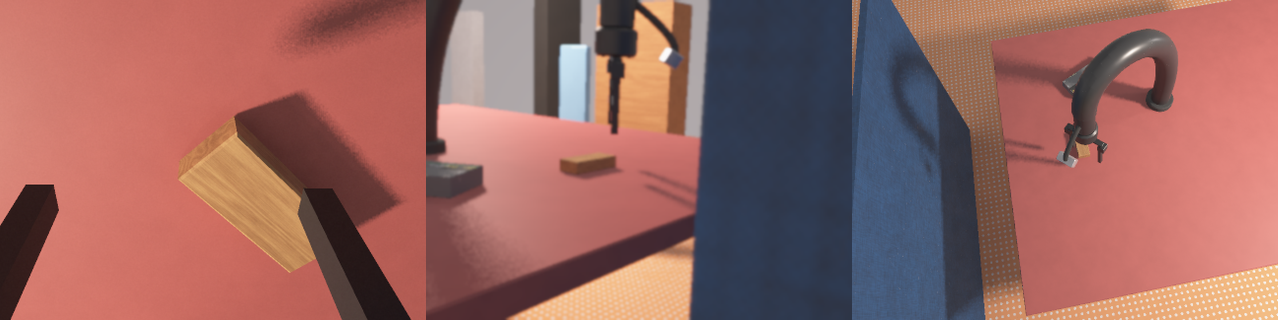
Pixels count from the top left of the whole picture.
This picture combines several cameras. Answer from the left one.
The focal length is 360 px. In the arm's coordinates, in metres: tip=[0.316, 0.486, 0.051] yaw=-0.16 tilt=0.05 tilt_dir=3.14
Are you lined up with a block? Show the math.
Block: at (249, 191)
Spot straight below the gripper: (184, 124)
Gap right in the image ~ 0.033 m
Gap up in the image ~ -0.026 m
Image right, in the arm's axes = (cos(yaw), sin(yaw)) = (cos(-0.16), sin(-0.16)) = (0.987, -0.159)
Image up, in the arm's axes = (-sin(yaw), cos(yaw)) = (0.159, 0.987)
Move = gap right * image right + gap up * image up = 0.033 * (0.987, -0.159) + (-0.026) * (0.159, 0.987) = (0.028, -0.031) m
Goal = tip + move = (0.316, 0.486) + (0.028, -0.031) = (0.344, 0.455) m
Distance to move = sqrt(0.028**2 + (-0.031)**2) = 0.042 m
Lined up (within 0.02 m)? 0.042 >= 0.02, so no
